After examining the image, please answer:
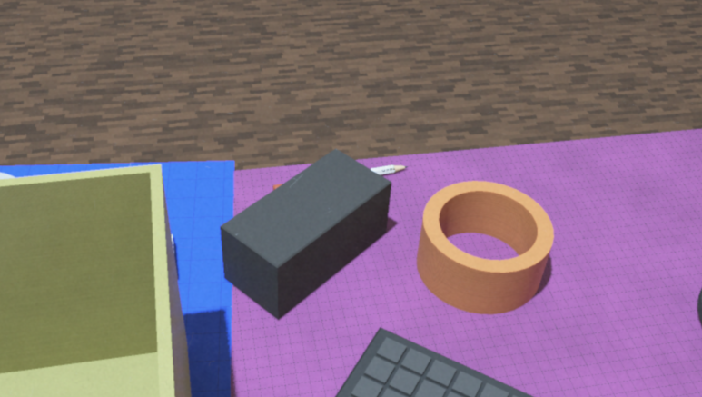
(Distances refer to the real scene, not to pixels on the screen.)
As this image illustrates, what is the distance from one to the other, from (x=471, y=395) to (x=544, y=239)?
0.139m

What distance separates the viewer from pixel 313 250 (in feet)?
1.885

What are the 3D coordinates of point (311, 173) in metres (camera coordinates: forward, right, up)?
(0.621, -0.031, 0.020)

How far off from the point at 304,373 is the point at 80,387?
0.502 ft

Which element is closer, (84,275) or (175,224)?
(84,275)

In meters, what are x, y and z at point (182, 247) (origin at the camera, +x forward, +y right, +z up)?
(0.635, -0.137, -0.040)

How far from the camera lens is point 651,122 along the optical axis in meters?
2.191

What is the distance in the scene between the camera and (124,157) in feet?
6.438

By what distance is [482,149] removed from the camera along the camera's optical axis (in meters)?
0.751

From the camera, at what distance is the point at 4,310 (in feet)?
1.623

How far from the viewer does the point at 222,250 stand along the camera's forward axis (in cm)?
59.0

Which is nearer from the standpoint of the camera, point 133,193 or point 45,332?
point 133,193

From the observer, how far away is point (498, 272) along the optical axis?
0.569 meters

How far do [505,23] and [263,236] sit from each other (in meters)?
2.151

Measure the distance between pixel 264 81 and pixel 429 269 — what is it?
67.31 inches

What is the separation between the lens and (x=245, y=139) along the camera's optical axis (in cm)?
204.1

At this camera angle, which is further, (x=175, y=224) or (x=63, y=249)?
(x=175, y=224)
